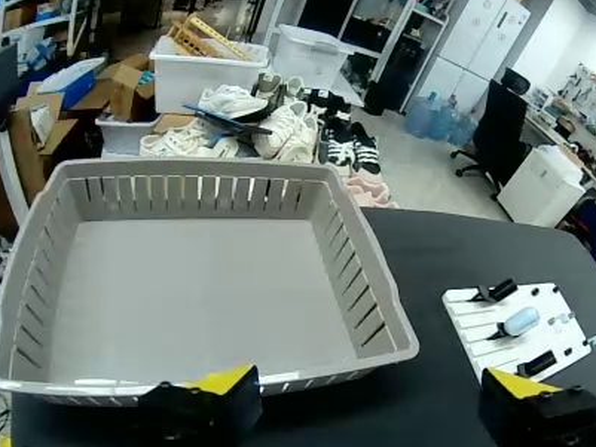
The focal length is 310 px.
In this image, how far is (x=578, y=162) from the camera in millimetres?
1811

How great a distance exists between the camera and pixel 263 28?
9.216 feet

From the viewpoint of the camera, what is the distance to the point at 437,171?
2.471m

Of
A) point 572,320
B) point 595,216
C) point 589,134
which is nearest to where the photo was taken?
point 572,320

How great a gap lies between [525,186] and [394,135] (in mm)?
1281

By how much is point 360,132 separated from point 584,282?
83.8cm

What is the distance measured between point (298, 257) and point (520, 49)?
3840 millimetres

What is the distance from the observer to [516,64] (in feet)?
8.598

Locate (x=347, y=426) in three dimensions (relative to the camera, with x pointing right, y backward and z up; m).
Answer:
(0.034, -0.229, -0.176)

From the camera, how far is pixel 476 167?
254.6 cm

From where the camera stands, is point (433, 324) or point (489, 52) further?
point (489, 52)

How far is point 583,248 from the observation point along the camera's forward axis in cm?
61.5

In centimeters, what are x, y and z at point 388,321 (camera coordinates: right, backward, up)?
(7.5, -24.8, -8.3)

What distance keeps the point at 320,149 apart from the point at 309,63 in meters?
0.561

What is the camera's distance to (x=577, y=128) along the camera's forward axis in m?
2.313

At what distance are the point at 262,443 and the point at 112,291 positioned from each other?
0.669ft

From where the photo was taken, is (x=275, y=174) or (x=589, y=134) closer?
(x=275, y=174)

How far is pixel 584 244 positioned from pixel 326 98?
2652 mm

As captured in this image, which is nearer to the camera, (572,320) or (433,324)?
(433,324)

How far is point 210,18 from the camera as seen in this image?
332.4 cm

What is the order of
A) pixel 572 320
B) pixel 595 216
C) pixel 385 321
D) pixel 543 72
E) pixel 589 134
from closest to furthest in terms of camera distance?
1. pixel 385 321
2. pixel 572 320
3. pixel 595 216
4. pixel 589 134
5. pixel 543 72

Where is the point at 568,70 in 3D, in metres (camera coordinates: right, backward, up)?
(3.038, -2.384, 2.023)

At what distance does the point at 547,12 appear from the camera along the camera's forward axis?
2086 mm
